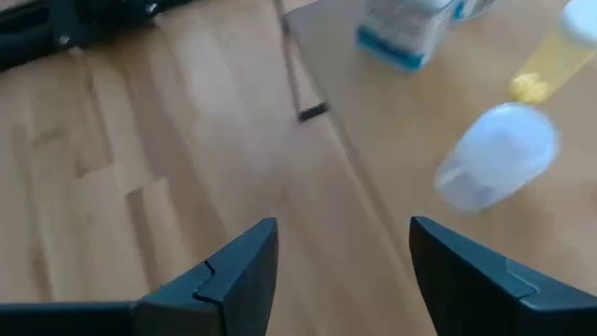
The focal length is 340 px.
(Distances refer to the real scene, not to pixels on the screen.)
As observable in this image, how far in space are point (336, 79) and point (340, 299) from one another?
20.0cm

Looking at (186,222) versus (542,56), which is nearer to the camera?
(542,56)

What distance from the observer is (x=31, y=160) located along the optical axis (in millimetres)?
388

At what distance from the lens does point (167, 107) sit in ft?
1.303

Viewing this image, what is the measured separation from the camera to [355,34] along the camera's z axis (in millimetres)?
223

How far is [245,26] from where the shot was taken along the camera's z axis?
429 millimetres

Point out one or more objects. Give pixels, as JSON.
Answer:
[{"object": "clear white-capped bottle", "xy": [497, 171]}]

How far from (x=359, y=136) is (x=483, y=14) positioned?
4.96 inches

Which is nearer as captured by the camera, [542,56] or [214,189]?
[542,56]

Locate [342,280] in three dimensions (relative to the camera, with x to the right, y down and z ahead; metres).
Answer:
(0.041, 0.105, 0.314)

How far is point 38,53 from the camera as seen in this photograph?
433mm

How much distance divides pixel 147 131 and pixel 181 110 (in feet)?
0.146

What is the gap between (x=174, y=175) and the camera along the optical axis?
367 millimetres

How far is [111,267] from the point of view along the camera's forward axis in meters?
0.338

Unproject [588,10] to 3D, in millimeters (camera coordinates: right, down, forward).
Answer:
(132, -72, 148)

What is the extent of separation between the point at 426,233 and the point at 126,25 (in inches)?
18.29

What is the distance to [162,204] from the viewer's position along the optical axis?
356mm

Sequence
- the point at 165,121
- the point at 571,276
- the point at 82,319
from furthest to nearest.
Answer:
the point at 165,121, the point at 571,276, the point at 82,319
